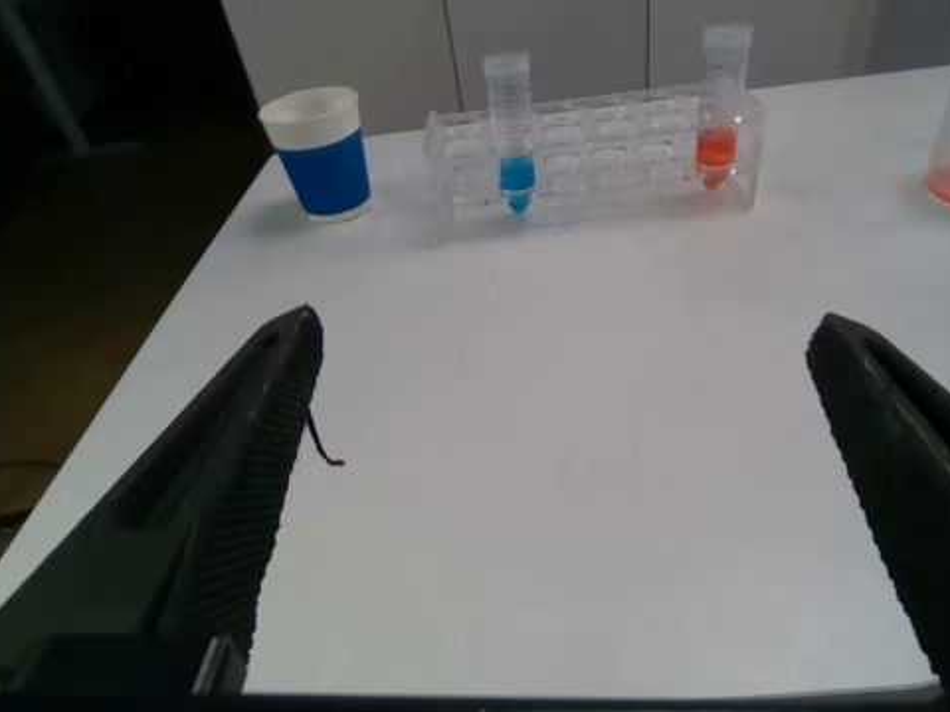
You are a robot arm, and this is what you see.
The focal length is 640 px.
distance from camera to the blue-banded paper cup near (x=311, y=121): 47.1 centimeters
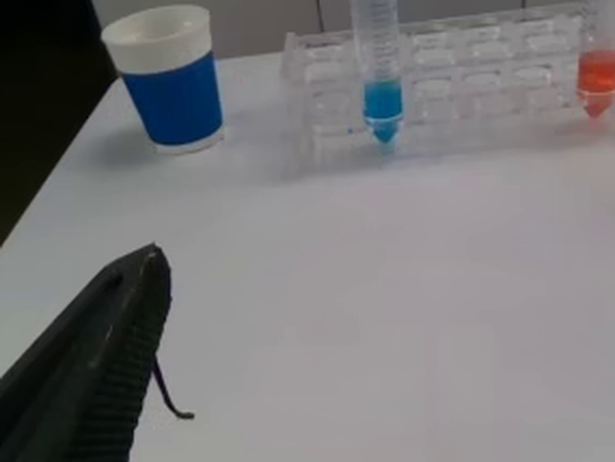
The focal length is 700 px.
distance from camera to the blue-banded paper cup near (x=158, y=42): 47.1 centimeters
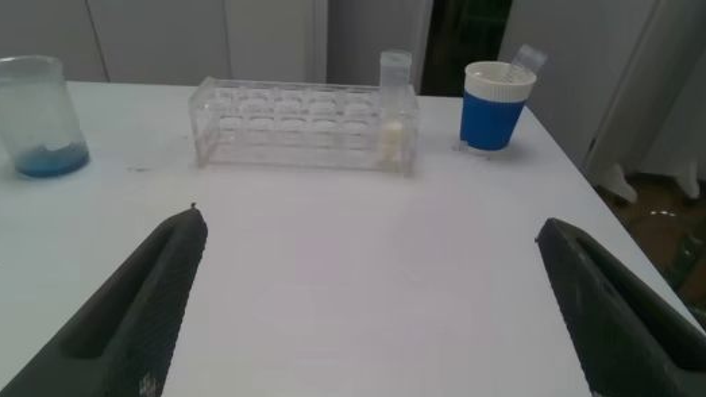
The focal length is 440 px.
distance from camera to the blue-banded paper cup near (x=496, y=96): 47.4 centimeters
